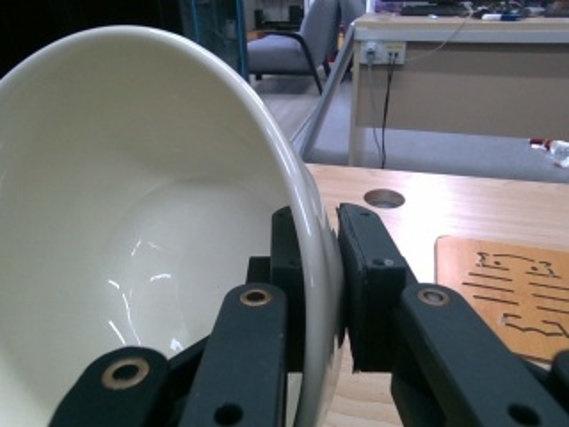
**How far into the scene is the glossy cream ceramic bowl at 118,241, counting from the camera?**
roughly 18.1 centimetres

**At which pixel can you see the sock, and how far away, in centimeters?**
not in frame

